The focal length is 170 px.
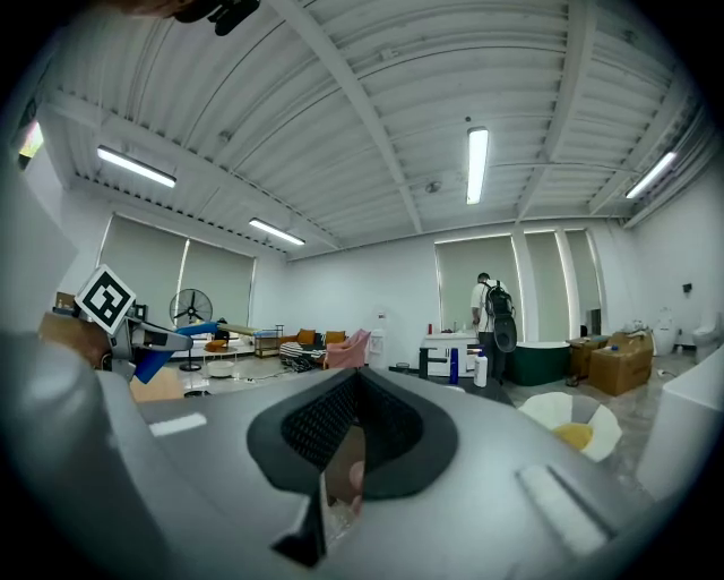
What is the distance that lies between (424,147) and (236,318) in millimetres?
4766

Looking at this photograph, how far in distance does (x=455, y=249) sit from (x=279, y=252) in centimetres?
437.4

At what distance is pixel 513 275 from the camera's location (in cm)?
246.7

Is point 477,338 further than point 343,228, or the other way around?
point 343,228

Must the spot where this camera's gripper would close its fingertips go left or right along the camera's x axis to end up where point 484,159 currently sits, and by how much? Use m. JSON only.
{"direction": "right", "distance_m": 1.228}

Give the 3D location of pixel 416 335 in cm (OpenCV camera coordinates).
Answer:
(107.2, 94.7, 299.3)

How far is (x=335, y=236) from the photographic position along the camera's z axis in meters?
3.68

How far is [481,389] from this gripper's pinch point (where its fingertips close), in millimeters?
883

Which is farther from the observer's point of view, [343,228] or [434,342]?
[343,228]

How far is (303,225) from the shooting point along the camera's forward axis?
9.692ft

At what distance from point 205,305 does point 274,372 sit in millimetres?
1672

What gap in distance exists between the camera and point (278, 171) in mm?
1812

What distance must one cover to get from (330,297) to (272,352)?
77.73 inches

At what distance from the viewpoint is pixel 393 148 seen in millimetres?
1489

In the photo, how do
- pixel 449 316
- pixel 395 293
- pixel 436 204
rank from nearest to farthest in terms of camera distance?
1. pixel 436 204
2. pixel 449 316
3. pixel 395 293

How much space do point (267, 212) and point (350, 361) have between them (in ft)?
8.80

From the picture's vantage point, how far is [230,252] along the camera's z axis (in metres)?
3.49

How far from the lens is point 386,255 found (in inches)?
140.80

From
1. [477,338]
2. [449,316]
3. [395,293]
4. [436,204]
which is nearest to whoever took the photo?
[477,338]

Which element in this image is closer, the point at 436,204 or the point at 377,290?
the point at 436,204

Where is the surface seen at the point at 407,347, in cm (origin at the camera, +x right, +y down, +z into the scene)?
(91.6, 117.0, 302.0)

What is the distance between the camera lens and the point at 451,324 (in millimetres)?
2803

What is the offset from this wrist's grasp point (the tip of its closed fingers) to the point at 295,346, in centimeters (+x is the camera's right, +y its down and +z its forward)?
(-138.7, 130.9, 343.5)

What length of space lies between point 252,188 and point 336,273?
2511 millimetres

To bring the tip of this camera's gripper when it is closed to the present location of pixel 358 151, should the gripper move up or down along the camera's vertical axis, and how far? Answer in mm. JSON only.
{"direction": "up", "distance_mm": 1515}

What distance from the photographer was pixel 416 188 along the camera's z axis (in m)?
2.17

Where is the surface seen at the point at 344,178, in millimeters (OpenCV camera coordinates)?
(-186, -1385, 2019)
